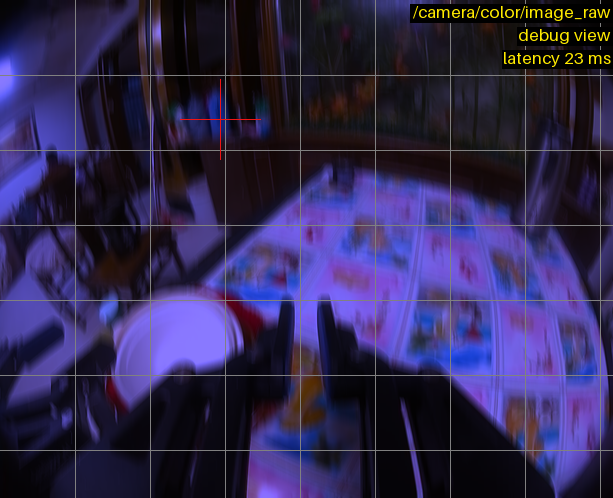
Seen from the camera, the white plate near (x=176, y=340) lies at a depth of 19.8cm.
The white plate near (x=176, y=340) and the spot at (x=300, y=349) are 13.5cm apart.
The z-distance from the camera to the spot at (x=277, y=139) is 136.3cm.
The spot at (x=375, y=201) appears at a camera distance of 51.8cm.
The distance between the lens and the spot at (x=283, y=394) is 6.7cm.
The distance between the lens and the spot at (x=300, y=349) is 25.1cm.
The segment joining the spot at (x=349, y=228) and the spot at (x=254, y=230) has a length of 18.1cm.
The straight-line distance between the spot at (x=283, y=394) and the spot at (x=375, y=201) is 50.9cm.
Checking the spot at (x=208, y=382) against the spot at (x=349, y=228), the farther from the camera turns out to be the spot at (x=349, y=228).
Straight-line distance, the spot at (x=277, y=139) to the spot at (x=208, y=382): 149.9cm.
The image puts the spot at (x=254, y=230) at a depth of 45.0cm.
